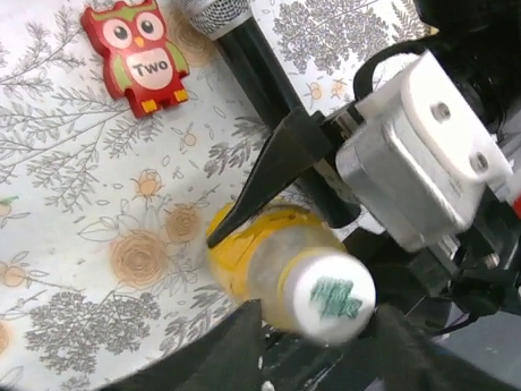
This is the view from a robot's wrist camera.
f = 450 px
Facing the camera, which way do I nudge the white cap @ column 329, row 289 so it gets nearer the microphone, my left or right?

Right

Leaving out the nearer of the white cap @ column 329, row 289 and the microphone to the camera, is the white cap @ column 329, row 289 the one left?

No

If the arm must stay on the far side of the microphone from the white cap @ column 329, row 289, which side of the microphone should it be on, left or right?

Left

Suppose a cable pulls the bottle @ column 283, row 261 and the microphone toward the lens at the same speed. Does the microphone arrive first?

No

